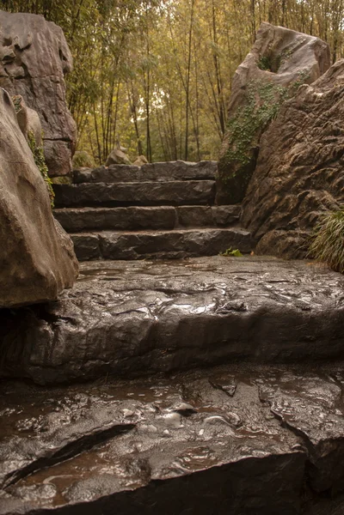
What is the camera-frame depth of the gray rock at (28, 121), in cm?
296.2
